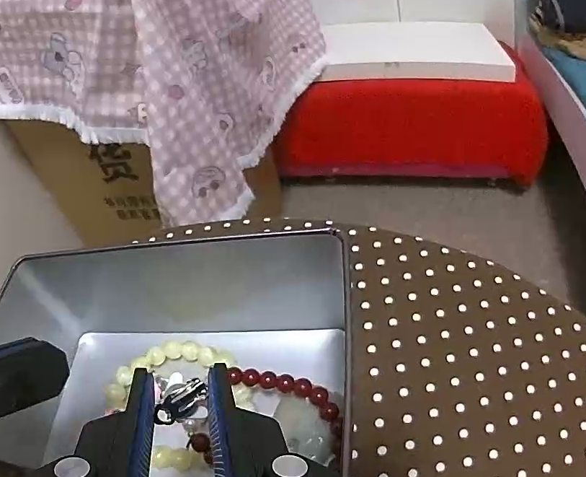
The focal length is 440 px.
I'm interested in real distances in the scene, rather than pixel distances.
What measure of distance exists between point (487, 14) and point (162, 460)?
145.4cm

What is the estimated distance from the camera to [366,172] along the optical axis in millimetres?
1255

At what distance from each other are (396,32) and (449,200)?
498mm

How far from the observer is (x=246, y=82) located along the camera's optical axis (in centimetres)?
85.5

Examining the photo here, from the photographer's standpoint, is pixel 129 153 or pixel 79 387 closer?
pixel 79 387

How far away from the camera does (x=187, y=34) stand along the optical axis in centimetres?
64.4

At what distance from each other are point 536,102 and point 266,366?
3.705 feet

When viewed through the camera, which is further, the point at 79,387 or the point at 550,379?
the point at 79,387

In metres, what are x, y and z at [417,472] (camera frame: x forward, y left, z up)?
(0.156, -0.055, -0.089)

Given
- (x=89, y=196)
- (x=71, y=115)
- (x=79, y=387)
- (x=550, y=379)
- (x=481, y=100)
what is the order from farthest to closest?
1. (x=481, y=100)
2. (x=89, y=196)
3. (x=71, y=115)
4. (x=79, y=387)
5. (x=550, y=379)

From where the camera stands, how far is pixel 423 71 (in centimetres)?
104.7

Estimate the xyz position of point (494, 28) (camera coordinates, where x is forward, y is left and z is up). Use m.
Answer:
(1.204, -0.676, 0.655)

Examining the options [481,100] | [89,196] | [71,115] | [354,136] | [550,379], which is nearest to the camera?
[550,379]

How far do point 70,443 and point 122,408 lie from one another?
1.21 inches

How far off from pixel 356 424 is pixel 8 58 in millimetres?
810

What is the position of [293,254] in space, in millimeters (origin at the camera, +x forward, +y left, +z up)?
(165, 0, -6)

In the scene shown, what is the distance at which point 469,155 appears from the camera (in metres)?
1.15

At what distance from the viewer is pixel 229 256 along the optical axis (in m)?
0.17

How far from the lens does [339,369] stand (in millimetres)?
190

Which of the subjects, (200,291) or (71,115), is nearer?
(200,291)

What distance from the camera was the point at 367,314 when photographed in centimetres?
21.0

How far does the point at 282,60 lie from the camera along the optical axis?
1.02 metres

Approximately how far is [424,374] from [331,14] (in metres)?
1.32
